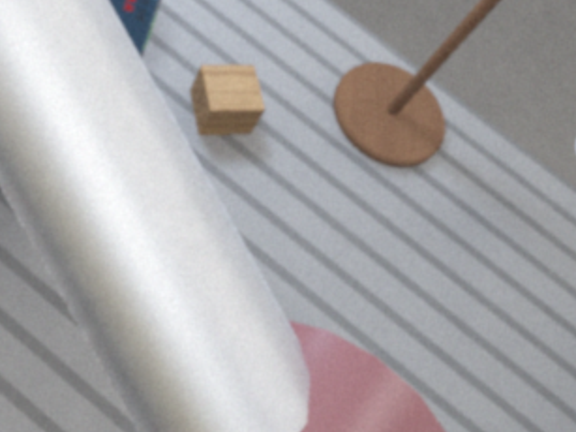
Question: Is the block near (226,98) or is the surface at (89,427) the farther one from the camera?
Answer: the block near (226,98)

Question: How far back from the lens is the surface at (15,38)?
Answer: about 199 millimetres

Question: distance the surface at (15,38) and the block near (226,98)
Answer: about 591 millimetres

Question: Is the surface at (124,271) or the surface at (494,278) the nearer one?
Answer: the surface at (124,271)

